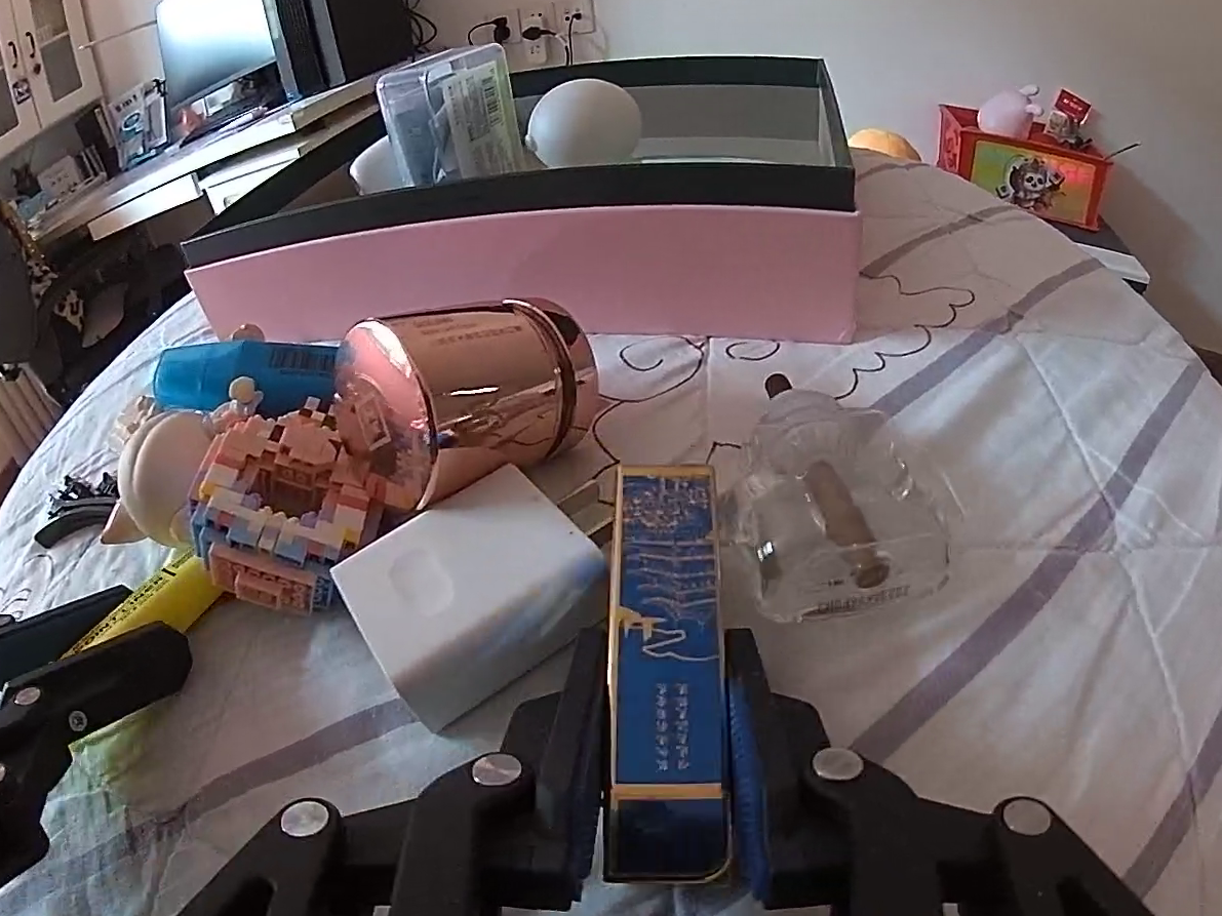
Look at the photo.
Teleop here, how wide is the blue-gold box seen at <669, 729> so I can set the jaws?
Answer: 1.8 centimeters
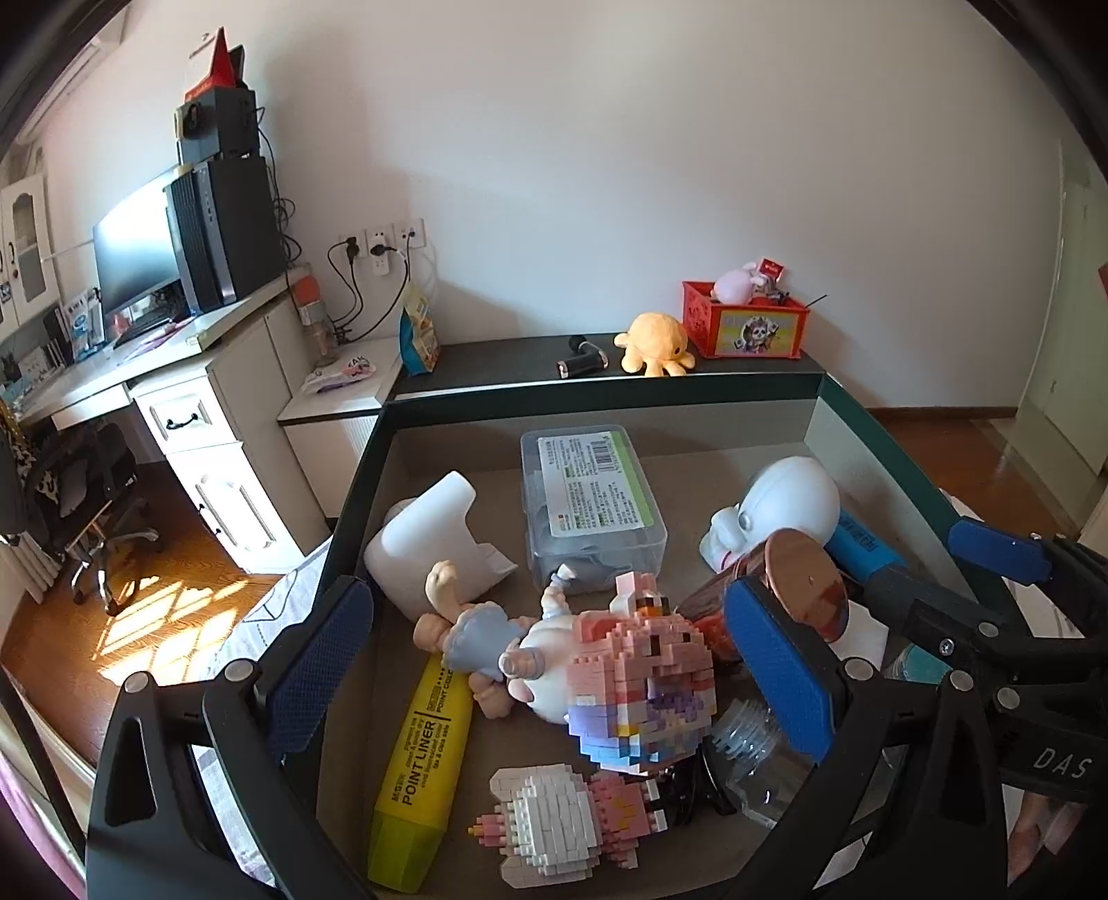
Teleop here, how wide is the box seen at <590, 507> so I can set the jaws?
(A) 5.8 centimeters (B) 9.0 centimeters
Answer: A
